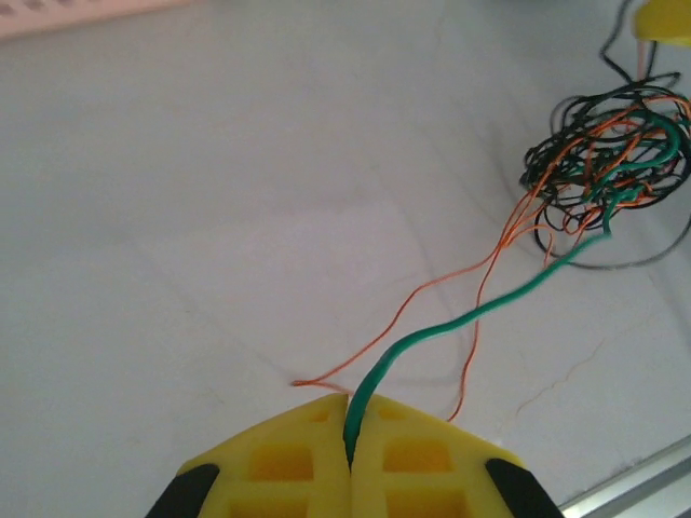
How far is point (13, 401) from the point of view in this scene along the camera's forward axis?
207 millimetres

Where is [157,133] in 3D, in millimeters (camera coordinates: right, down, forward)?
(-116, -77, 258)

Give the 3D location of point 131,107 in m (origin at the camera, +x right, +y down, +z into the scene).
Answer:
(-0.131, -0.092, 0.257)

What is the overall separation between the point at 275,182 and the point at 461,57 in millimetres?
194

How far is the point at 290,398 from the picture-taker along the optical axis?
24.4 cm

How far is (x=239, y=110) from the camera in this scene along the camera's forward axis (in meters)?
0.277

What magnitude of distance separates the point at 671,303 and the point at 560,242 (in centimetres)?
11.4

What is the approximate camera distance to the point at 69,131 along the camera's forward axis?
24.4 cm

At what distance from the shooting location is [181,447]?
8.75 inches

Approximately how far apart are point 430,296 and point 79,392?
209mm

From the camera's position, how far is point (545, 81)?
36.5cm

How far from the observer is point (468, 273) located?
29.7 centimetres

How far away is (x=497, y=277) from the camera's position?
11.92 inches

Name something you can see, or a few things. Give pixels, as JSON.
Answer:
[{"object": "green cable", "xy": [475, 313]}]

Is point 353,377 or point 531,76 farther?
point 531,76

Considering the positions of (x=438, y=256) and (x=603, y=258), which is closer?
(x=438, y=256)

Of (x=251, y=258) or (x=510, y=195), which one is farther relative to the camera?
(x=510, y=195)

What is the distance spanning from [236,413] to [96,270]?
0.362 ft
